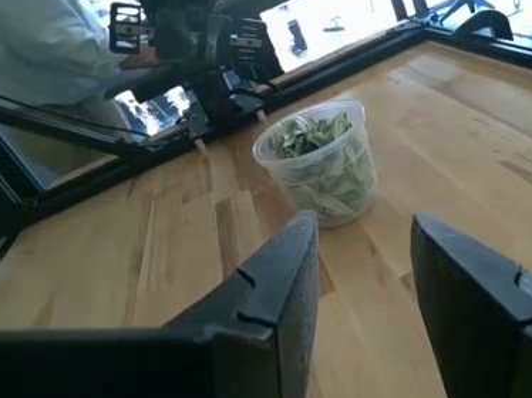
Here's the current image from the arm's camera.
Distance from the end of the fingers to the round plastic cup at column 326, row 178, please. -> 27.7 cm
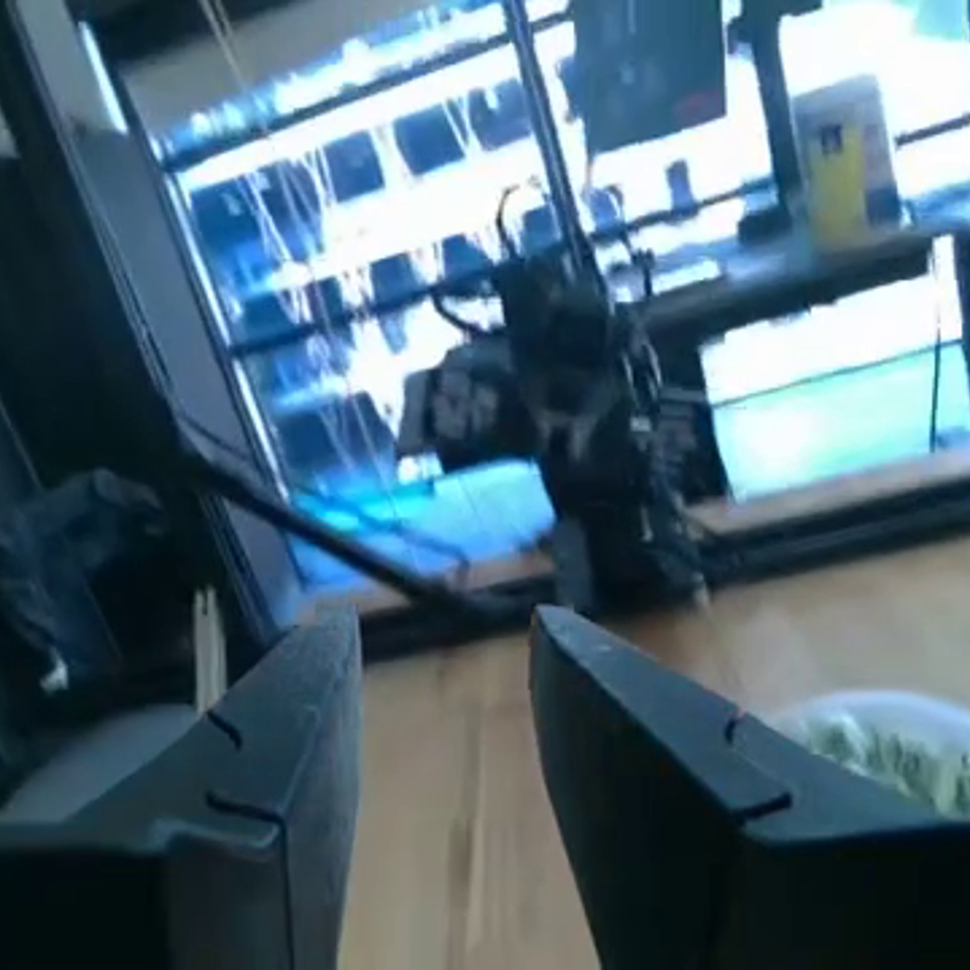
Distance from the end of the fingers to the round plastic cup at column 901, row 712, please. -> 40.2 cm
